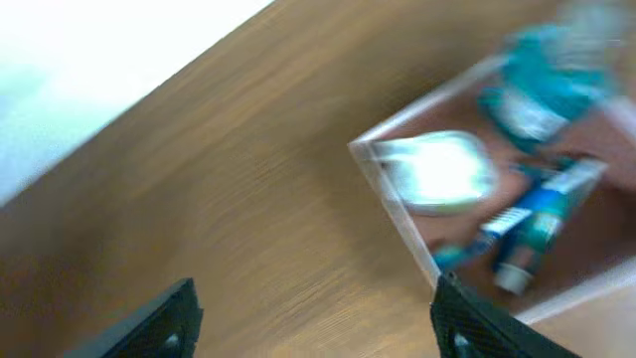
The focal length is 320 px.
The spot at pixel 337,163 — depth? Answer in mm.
It's roughly 402 mm from the lens.
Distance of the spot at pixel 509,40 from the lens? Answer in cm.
Roughly 37.4 cm.
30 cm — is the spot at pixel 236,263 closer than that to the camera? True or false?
False
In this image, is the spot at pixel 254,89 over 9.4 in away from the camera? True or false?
True
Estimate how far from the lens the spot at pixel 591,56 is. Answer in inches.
The spot at pixel 591,56 sits about 8.1 in away.
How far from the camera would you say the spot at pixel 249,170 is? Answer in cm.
The camera is 43.5 cm from the spot at pixel 249,170.
